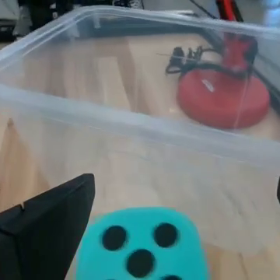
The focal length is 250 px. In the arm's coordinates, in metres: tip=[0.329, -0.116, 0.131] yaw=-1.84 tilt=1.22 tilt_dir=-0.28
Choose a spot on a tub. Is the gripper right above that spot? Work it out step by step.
Tub: pixel (172, 132)
Where the gripper would land: (178, 253)
Gap right in the picture ~ -0.007 m
Gap up in the picture ~ 0.031 m
Picture right, in the arm's axes = (cos(yaw), sin(yaw)) = (cos(-1.84), sin(-1.84)) = (-0.266, -0.964)
Picture up, in the arm's axes = (-sin(yaw), cos(yaw)) = (0.964, -0.266)
Move = gap right * picture right + gap up * picture up = -0.007 * (-0.266, -0.964) + 0.031 * (0.964, -0.266) = (0.032, -0.001) m
Target = tip + move = (0.329, -0.116) + (0.032, -0.001) = (0.361, -0.117) m
Distance to move = sqrt(0.032**2 + (-0.001)**2) = 0.032 m
Lined up (within 0.02 m)? 0.032 >= 0.02, so no
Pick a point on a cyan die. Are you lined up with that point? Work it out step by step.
Cyan die: pixel (140, 246)
Where the gripper would land: (178, 253)
Gap right in the picture ~ -0.023 m
Gap up in the picture ~ 0.004 m
Picture right, in the arm's axes = (cos(yaw), sin(yaw)) = (cos(-1.84), sin(-1.84)) = (-0.266, -0.964)
Picture up, in the arm's axes = (-sin(yaw), cos(yaw)) = (0.964, -0.266)
Move = gap right * picture right + gap up * picture up = -0.023 * (-0.266, -0.964) + 0.004 * (0.964, -0.266) = (0.010, 0.021) m
Target = tip + move = (0.329, -0.116) + (0.010, 0.021) = (0.339, -0.095) m
Distance to move = sqrt(0.010**2 + 0.021**2) = 0.023 m
Lined up (within 0.02 m)? 0.023 >= 0.02, so no
